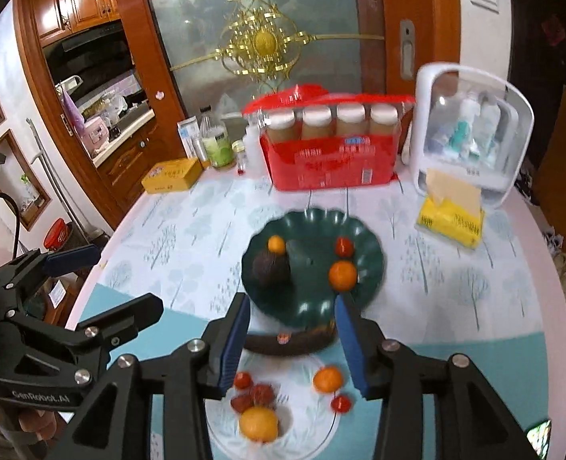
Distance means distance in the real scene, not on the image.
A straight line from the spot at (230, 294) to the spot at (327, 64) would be 58 cm long.
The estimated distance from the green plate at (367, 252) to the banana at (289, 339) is 20 cm.
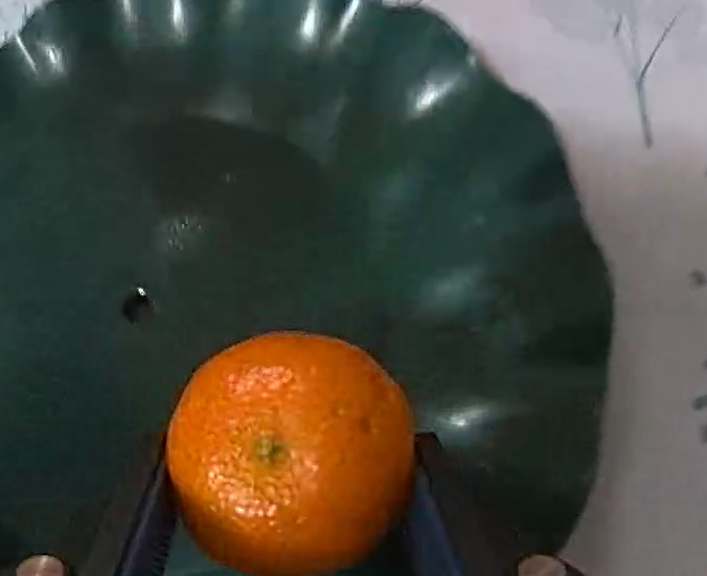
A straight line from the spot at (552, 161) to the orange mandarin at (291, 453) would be 10 cm long.
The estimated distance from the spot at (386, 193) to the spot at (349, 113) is 3 cm.
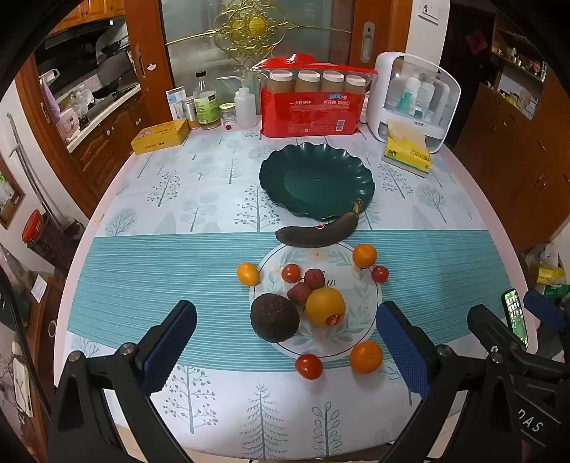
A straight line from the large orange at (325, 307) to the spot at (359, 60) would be 74 cm long.
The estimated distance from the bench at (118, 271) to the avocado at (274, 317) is 32 cm.
